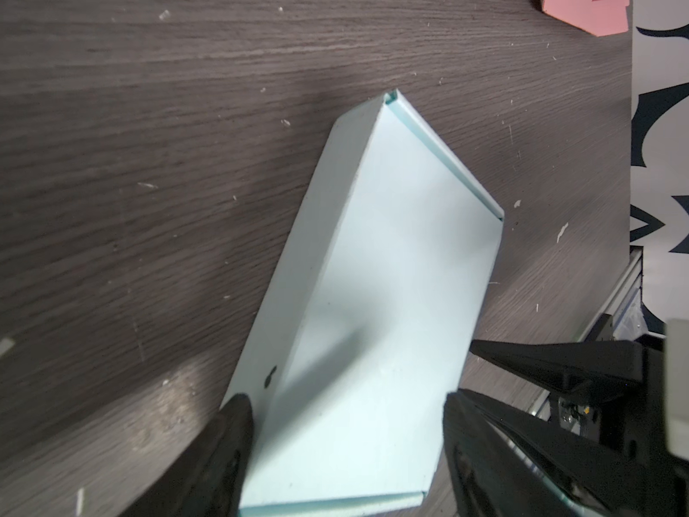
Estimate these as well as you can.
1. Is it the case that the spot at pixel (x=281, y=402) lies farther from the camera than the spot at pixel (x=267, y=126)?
no
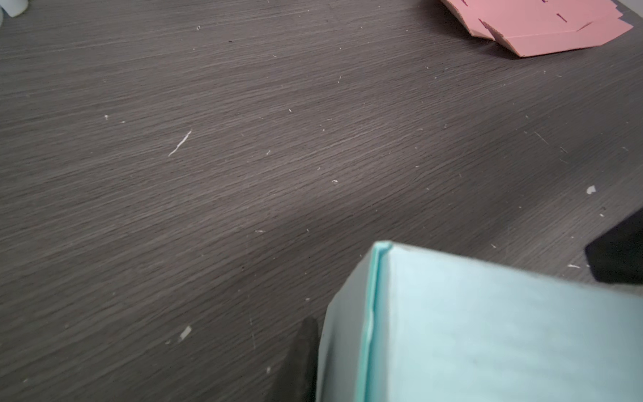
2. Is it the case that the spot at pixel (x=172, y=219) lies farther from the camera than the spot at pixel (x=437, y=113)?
no
